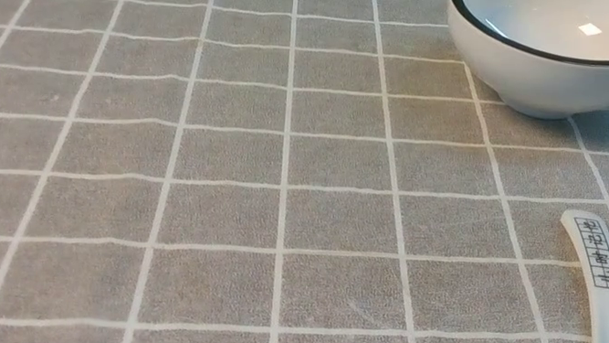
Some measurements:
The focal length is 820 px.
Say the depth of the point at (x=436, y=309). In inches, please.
12.0
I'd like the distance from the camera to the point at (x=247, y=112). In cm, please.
39.6
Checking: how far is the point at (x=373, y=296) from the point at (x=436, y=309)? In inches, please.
0.9
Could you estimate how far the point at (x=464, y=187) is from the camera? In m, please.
0.362
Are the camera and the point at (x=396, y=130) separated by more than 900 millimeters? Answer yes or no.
no
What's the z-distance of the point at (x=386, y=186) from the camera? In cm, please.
35.9
